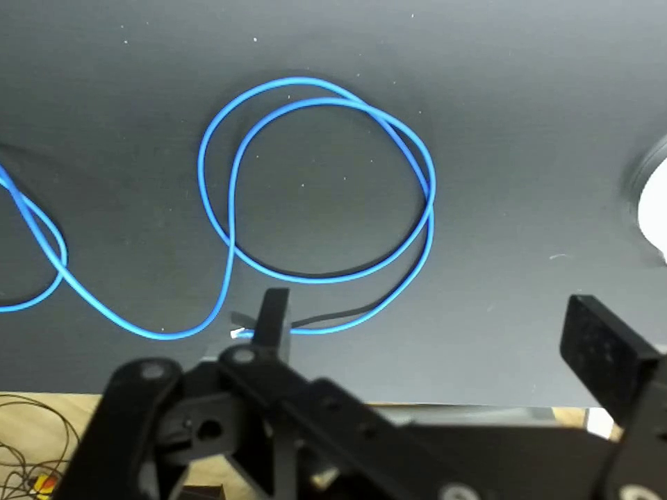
Q1. Estimate depth: the counter at (512, 244). Report lengths in centimetres.
A1. 59.0

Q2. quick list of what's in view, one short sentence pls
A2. A blue cable, a round white object at the right edge, black gripper parts and some thin dark wires at the bottom left.

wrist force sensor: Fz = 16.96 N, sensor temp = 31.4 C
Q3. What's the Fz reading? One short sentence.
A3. Fz reads 16.96 N.

Q4. So which is further, the surface at (624, 153) or the surface at (424, 379)?
A4. surface at (424, 379)

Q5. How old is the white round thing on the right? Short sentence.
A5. Can't tell its age from a photo.

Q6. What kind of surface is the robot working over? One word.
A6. Table

